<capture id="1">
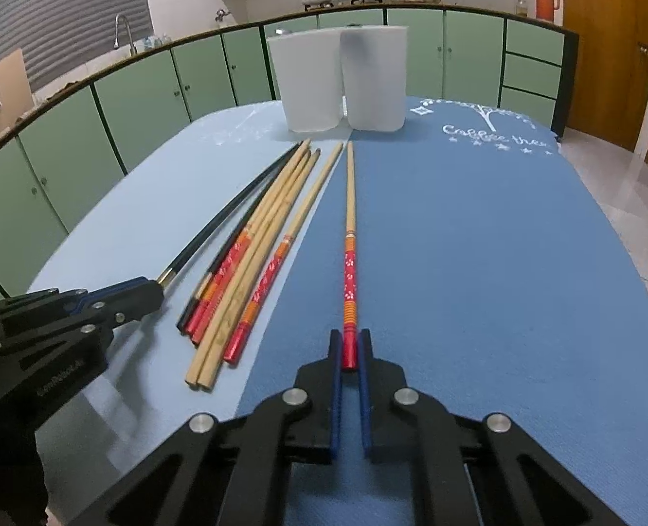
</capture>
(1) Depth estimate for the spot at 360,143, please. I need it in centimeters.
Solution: The distance from the camera to the spot at 360,143 comes out to 28.8 cm.
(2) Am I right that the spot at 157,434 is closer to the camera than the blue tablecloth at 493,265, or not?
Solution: yes
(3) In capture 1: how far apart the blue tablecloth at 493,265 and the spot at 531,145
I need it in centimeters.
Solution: The estimated distance from the spot at 531,145 to the blue tablecloth at 493,265 is 22.2 cm.
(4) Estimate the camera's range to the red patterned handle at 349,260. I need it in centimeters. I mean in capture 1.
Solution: The red patterned handle at 349,260 lies at roughly 16.6 cm from the camera.
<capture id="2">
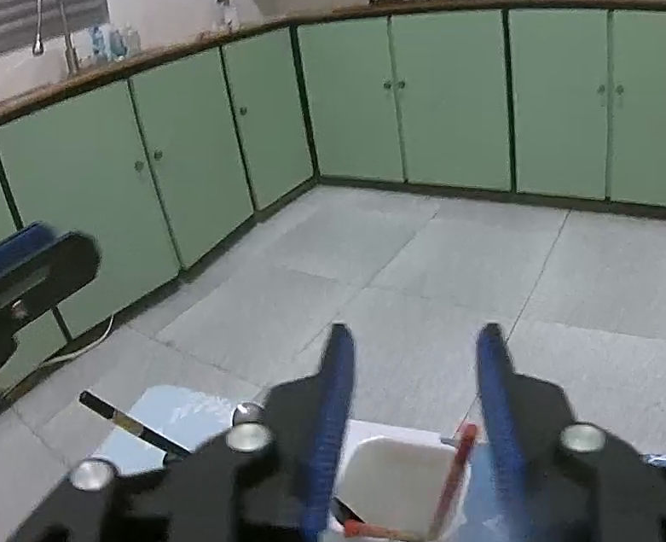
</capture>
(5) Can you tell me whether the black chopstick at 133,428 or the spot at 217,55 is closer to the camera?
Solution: Comparing how far the black chopstick at 133,428 and the spot at 217,55 are from the camera, the nearer is the black chopstick at 133,428.
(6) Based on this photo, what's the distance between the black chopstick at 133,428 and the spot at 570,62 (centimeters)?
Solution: The distance of the black chopstick at 133,428 from the spot at 570,62 is about 172.1 cm.
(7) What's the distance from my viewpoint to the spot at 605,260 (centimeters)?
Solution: The depth of the spot at 605,260 is 148.4 cm.
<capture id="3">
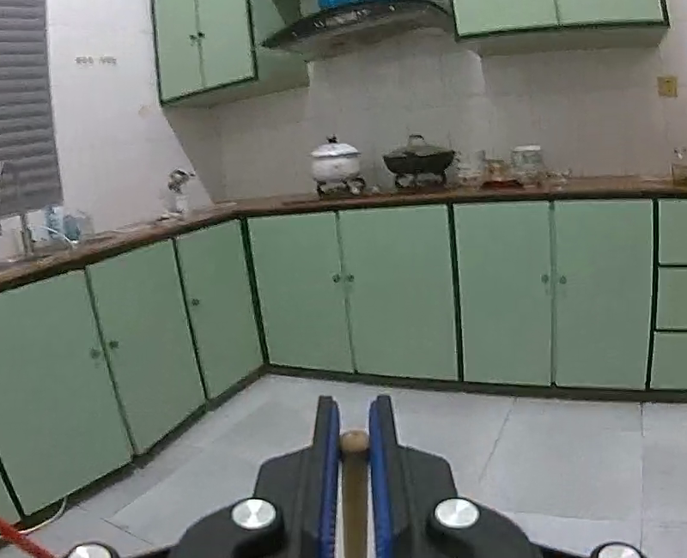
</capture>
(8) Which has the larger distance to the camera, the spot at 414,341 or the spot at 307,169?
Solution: In this photo, of the spot at 414,341 and the spot at 307,169, the more distant one is the spot at 307,169.
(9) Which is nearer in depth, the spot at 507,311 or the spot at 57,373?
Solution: Of the spot at 507,311 and the spot at 57,373, the lower depth value goes to the spot at 57,373.
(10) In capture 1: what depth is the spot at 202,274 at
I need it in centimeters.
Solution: In camera coordinates, the spot at 202,274 has a depth of 18.4 cm.
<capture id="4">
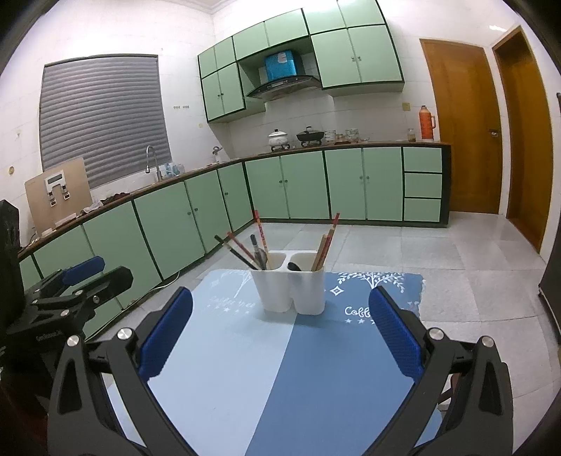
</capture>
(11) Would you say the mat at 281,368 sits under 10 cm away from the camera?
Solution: no
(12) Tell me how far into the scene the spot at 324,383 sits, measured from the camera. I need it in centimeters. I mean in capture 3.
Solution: The distance from the camera to the spot at 324,383 is 229.7 cm.
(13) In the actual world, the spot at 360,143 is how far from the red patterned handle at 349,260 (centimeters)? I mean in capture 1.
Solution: The estimated distance from the red patterned handle at 349,260 to the spot at 360,143 is 17.3 cm.
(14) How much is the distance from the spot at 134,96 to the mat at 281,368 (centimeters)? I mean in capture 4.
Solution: In the real scene, the spot at 134,96 and the mat at 281,368 are separated by 250.1 cm, point to point.
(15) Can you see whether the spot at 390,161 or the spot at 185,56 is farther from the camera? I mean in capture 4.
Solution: Looking at the spot at 390,161 and the spot at 185,56, the one further back is the spot at 185,56.
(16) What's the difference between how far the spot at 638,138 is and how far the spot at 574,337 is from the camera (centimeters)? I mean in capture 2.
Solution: Along the optical axis, the spot at 638,138 is offset behind the spot at 574,337 by 28.0 cm.
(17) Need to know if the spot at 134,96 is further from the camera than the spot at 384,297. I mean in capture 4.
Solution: yes
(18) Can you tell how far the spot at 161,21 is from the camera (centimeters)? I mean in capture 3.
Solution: The z-distance from the camera to the spot at 161,21 is 236.4 cm.
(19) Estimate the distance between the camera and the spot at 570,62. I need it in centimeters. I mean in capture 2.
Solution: Seen from the camera, the spot at 570,62 lies at a depth of 151.7 cm.
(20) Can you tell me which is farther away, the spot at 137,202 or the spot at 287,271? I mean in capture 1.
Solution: Of the spot at 137,202 and the spot at 287,271, the more distant from the viewpoint is the spot at 137,202.
